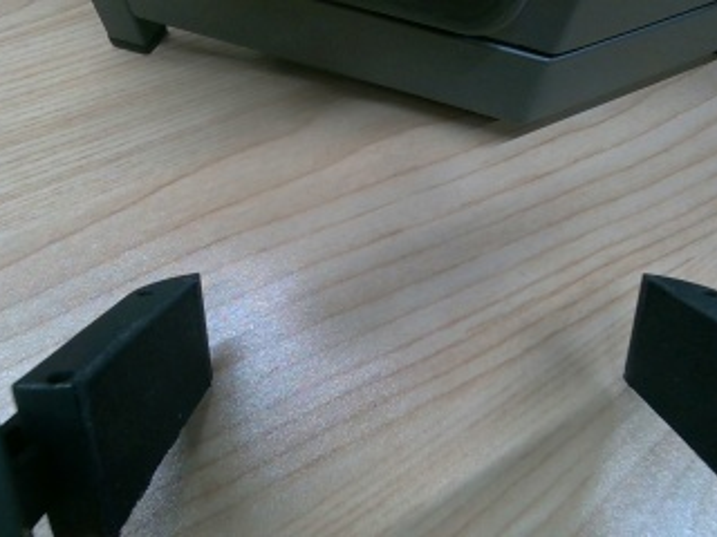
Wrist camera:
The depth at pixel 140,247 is 159 mm.
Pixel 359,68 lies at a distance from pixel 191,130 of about 69 mm.
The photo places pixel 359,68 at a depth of 187 mm.
